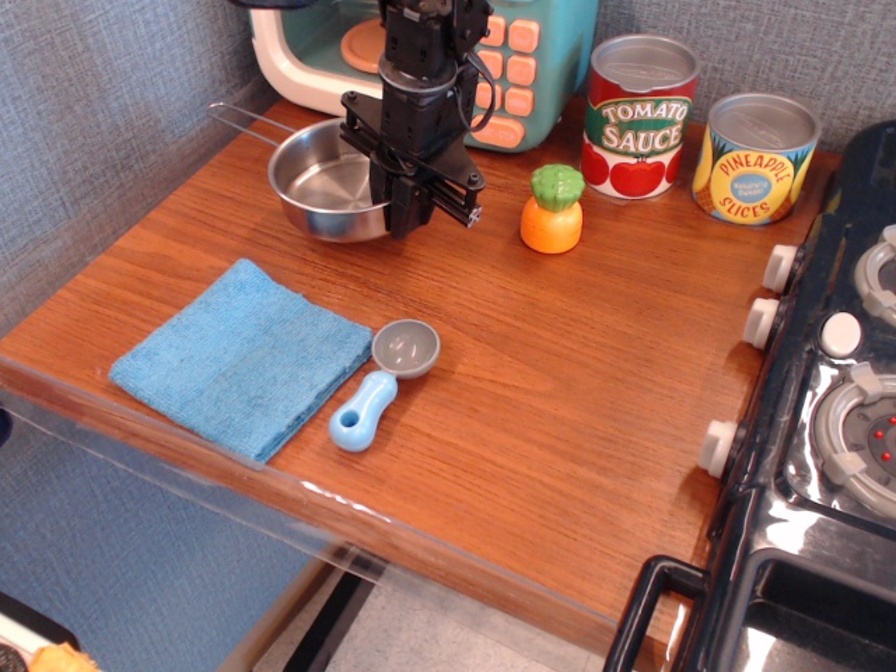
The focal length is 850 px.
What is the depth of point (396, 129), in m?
0.45
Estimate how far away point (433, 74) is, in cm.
41.4
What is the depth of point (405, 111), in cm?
43.6
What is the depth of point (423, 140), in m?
0.45
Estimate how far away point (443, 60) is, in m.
0.42
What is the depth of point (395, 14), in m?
0.40
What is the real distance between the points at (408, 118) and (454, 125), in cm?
3.4
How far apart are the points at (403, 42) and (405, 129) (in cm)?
4.9
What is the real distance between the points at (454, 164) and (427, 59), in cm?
6.2
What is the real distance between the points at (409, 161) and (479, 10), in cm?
9.8
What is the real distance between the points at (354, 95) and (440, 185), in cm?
7.2
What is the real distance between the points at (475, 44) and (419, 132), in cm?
5.2
